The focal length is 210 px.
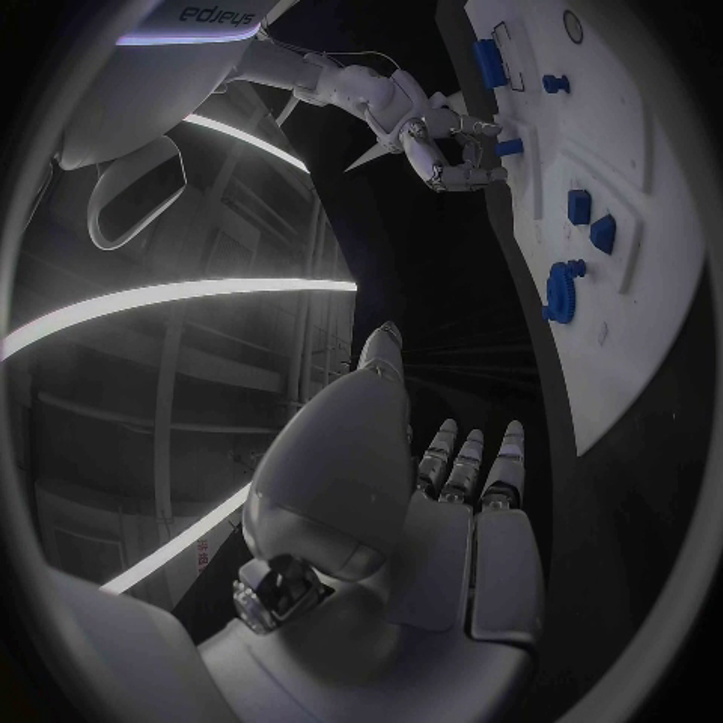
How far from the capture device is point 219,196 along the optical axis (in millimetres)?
1825

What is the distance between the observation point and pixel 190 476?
5.553 ft

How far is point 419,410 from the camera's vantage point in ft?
3.313
